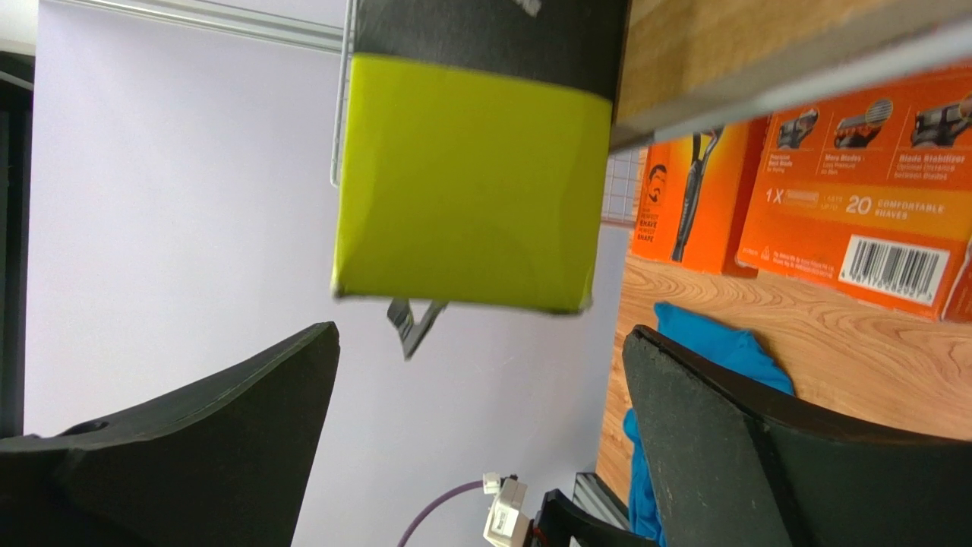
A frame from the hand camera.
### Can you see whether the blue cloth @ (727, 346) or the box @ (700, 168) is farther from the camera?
The blue cloth.

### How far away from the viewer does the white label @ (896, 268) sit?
Approx. 17.4 cm.

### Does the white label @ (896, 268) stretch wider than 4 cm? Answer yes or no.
No.

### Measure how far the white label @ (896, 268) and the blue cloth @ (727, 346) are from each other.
Approx. 45.9 cm.

